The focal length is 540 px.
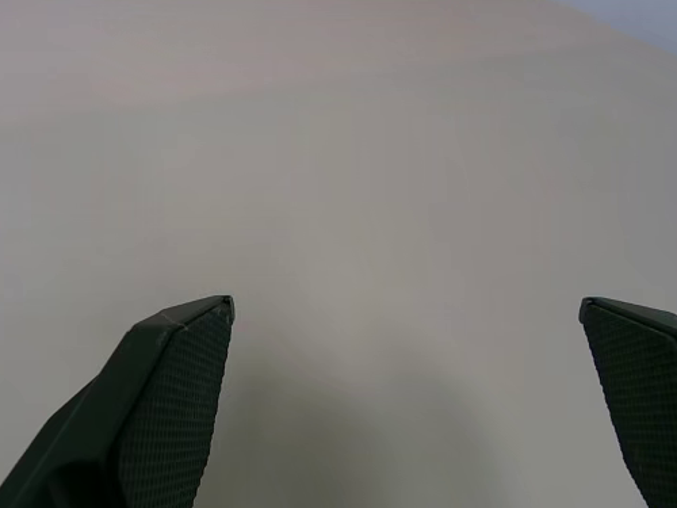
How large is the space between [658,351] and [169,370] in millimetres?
69

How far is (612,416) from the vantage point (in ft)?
0.300

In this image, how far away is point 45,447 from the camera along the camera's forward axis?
59 mm

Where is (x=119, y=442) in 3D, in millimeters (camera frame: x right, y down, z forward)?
(-25, 21, 60)

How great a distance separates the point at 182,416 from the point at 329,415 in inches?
3.16

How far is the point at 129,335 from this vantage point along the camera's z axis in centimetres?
7.5

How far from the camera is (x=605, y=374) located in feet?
0.306

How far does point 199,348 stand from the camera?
0.278ft

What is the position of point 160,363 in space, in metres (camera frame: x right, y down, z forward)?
(-0.023, 0.014, 0.070)

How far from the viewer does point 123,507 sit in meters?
0.060

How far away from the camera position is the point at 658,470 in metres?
0.076

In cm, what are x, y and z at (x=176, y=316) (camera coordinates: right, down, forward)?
(-2.5, 1.0, 8.4)

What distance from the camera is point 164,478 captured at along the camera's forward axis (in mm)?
70

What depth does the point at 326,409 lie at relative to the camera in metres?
0.152
